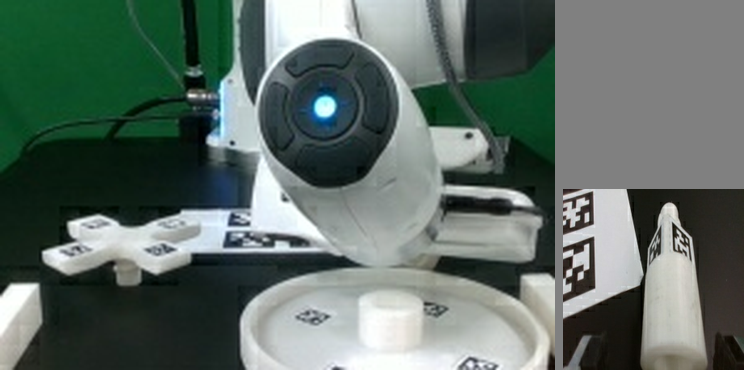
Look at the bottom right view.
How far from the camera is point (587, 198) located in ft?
0.63

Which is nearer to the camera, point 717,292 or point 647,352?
point 647,352

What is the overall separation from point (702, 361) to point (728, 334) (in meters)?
0.05

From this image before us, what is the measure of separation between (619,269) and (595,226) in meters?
0.06

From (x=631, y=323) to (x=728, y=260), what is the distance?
0.11m

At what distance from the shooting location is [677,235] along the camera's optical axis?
0.341ft

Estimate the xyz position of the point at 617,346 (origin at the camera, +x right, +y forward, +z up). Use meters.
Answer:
(-0.032, 0.109, -0.033)

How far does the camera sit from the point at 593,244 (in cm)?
15.5

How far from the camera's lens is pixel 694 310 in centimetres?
7.7

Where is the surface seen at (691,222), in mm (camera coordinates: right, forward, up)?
(49, 171, 42)

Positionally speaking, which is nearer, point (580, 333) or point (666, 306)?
point (666, 306)

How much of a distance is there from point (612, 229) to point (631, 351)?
9.8 cm

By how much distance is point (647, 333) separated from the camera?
76 millimetres

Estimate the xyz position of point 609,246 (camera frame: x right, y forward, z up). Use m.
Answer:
(-0.055, 0.154, 0.021)

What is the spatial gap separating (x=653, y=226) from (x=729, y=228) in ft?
0.32

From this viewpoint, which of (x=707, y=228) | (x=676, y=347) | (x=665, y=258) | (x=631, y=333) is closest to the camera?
(x=676, y=347)

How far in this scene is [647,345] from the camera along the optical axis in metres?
0.07

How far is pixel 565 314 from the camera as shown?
12.0 cm

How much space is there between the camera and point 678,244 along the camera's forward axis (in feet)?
0.33

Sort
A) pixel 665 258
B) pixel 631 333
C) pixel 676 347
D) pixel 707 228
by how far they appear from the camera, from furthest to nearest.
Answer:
pixel 707 228 → pixel 631 333 → pixel 665 258 → pixel 676 347

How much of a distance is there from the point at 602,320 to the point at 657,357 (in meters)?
0.07

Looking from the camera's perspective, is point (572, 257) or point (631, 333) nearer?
point (631, 333)

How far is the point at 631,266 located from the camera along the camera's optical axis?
0.467 feet
